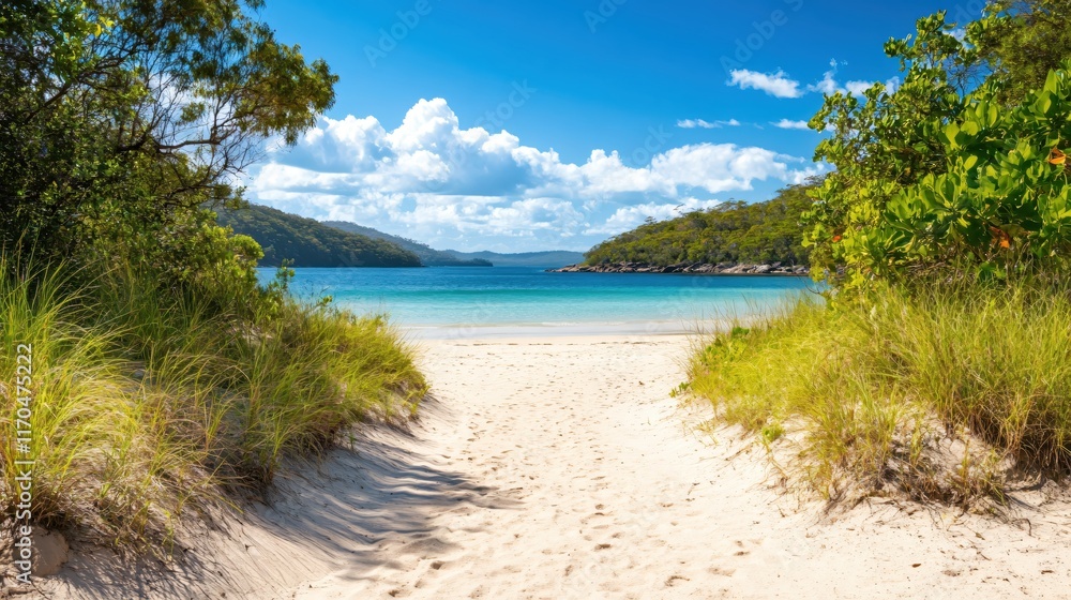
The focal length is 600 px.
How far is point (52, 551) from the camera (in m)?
2.877
